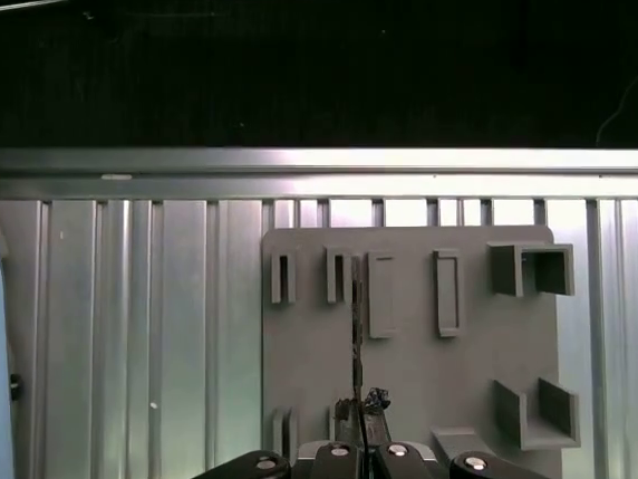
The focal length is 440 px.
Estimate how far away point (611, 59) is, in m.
1.157
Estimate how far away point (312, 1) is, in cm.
113.9
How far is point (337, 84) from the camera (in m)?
1.124
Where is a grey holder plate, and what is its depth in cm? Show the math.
Position in the image: (461, 310)
Edges: (263, 353), (555, 351)
Size in the image = sqrt((555 - 263)^2 + (353 - 351)^2) = 292 px
Physical size ≈ 20.6 cm
Depth = focal length * physical size / size in the image = 440 * 20.6 / 292 = 31.0 cm
